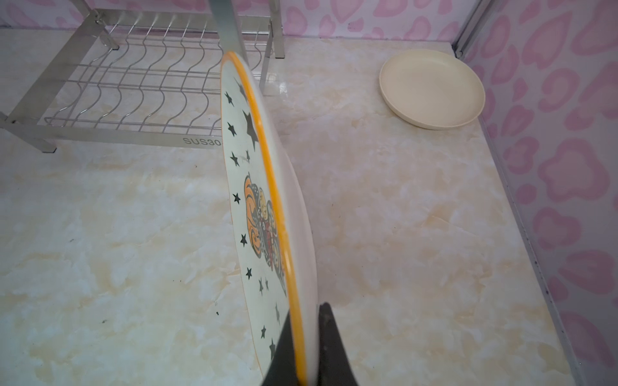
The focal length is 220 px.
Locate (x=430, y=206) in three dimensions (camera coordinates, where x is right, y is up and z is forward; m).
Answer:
(0.195, -0.017, 0.340)

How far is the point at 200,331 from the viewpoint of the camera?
0.893ft

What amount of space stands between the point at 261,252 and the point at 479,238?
13.23 inches

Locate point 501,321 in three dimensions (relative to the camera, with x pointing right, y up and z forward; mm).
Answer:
(253, -155, 280)

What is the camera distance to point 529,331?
10.89 inches

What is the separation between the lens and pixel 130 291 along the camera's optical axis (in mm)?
290

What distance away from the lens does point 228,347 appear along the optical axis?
0.871 feet

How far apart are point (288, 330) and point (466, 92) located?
1.702 feet

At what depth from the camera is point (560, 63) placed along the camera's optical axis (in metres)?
0.341

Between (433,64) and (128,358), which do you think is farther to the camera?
(433,64)

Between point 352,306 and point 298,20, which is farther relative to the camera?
point 298,20

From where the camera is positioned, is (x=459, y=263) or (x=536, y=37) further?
(x=536, y=37)

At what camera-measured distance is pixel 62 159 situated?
0.373 m

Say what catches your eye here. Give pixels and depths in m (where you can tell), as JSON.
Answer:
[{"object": "star-patterned plate", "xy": [257, 200]}, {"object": "cream plate", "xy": [431, 88], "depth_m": 0.447}]

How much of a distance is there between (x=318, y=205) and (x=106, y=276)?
1.018 ft

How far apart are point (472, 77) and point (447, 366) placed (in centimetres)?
46.6

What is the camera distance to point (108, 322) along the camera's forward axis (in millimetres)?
275

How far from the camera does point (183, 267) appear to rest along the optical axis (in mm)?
303
